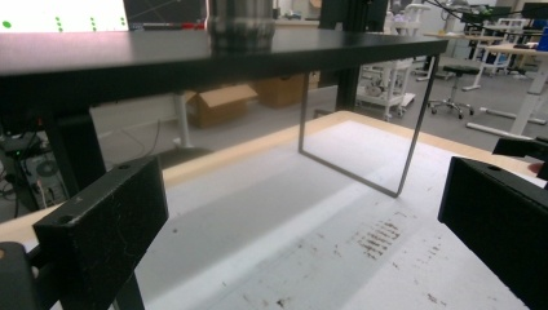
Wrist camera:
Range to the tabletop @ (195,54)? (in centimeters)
13.7 cm
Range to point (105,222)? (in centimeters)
6.2 cm
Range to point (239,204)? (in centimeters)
38.9 cm
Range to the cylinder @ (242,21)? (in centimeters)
15.6 cm
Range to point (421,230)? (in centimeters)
35.3 cm
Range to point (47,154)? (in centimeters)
122.9 cm
